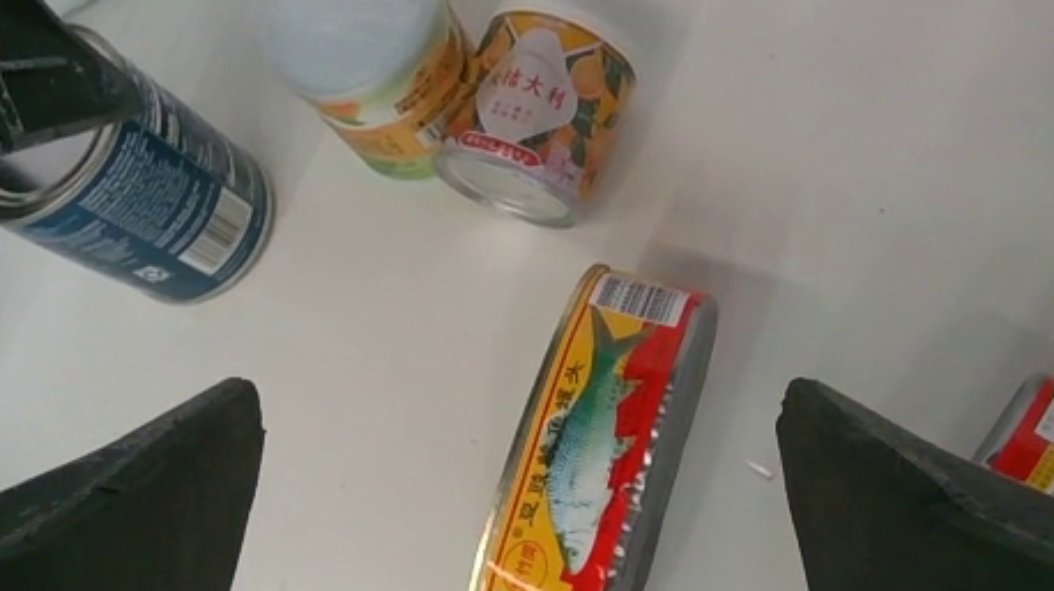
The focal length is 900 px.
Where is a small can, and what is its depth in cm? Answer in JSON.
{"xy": [564, 553], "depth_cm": 28.2}
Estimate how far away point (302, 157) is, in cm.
43.7
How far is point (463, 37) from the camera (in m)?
0.376
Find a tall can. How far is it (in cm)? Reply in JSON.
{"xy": [150, 201], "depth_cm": 35.6}
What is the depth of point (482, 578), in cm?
28.8
